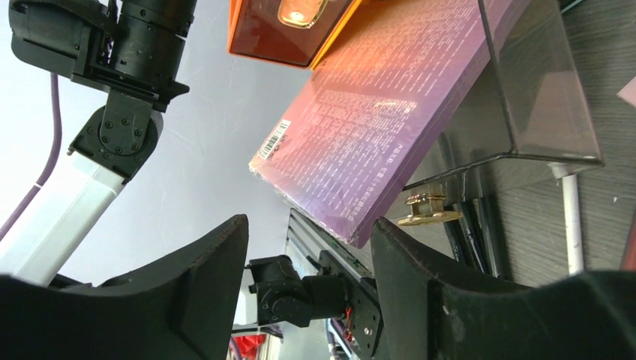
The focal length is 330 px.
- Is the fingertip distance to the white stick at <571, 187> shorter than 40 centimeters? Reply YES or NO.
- YES
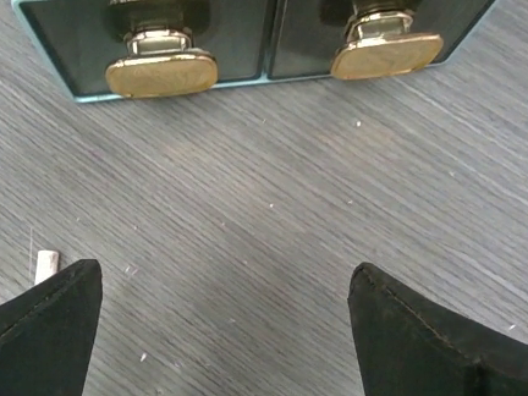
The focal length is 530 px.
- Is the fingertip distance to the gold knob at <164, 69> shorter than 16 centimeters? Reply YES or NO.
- YES
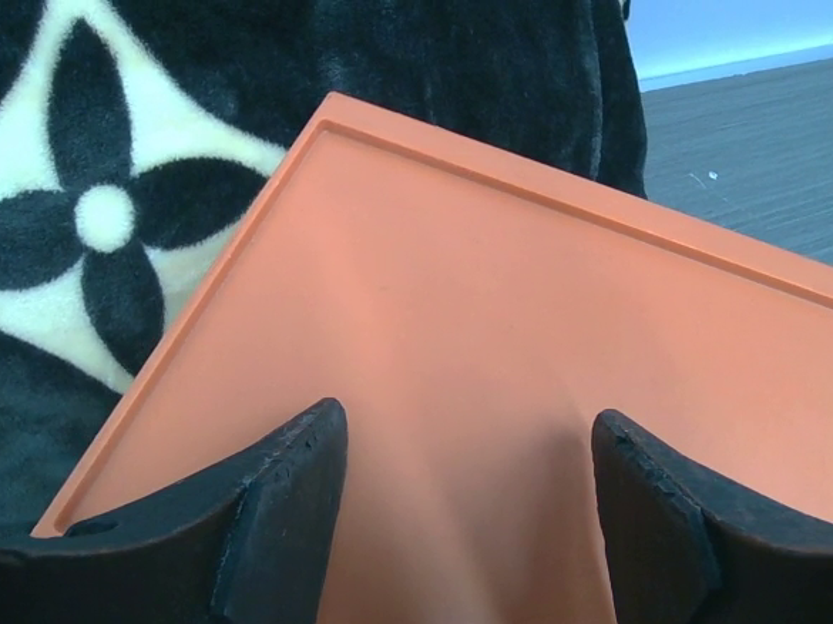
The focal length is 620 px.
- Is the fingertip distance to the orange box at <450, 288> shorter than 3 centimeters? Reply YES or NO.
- NO
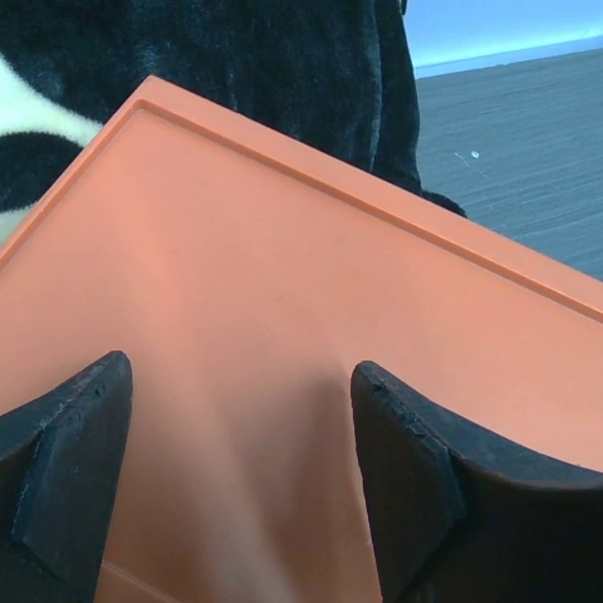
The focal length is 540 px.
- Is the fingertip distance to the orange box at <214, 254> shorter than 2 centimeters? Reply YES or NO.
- NO
